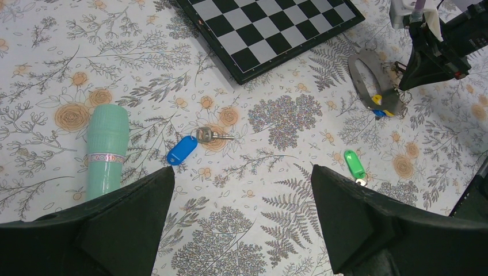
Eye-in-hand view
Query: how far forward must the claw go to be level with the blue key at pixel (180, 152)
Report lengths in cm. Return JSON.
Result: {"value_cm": 11.7}
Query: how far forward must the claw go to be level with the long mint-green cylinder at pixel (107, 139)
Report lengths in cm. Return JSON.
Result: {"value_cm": 9.8}
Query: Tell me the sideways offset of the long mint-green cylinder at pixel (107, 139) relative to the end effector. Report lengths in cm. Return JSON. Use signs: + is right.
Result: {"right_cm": -15.4}
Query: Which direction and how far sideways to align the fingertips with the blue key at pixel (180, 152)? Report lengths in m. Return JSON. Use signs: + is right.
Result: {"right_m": -0.084}
